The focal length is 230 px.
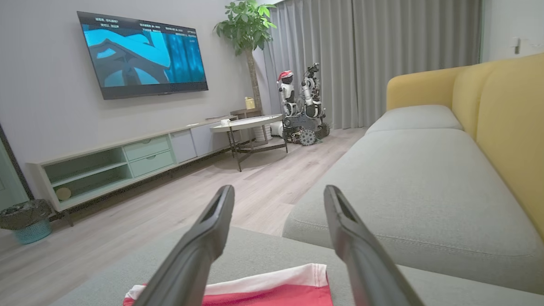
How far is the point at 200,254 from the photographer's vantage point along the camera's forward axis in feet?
0.24

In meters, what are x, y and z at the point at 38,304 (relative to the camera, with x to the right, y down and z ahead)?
(-1.003, 0.643, 0.880)

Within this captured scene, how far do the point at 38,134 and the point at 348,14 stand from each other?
364.0 centimetres

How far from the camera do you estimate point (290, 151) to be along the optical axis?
106.78 inches

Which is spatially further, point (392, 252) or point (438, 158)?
point (438, 158)

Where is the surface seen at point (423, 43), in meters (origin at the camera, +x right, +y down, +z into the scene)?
(1.875, -1.350, 2.854)

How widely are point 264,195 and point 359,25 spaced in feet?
9.38

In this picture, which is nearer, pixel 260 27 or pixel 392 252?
pixel 392 252

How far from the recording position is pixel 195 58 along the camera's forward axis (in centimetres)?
280.7

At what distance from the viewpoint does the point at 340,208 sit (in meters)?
0.09

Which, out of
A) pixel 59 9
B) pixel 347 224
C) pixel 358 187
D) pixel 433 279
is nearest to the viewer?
pixel 347 224

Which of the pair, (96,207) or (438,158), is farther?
(96,207)

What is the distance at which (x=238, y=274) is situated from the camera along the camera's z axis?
1.248 feet

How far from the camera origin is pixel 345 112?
356.6 cm

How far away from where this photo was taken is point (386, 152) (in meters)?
0.94

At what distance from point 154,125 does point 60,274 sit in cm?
165.6

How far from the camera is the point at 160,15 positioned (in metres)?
2.50

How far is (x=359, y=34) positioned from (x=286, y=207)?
9.506ft

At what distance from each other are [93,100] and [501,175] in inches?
106.13

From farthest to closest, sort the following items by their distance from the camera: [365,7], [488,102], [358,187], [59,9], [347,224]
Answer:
[365,7]
[59,9]
[488,102]
[358,187]
[347,224]

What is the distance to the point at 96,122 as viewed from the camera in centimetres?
203.7

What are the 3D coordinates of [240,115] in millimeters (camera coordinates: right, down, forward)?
(-410, -477, 3030)

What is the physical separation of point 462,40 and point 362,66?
1140mm
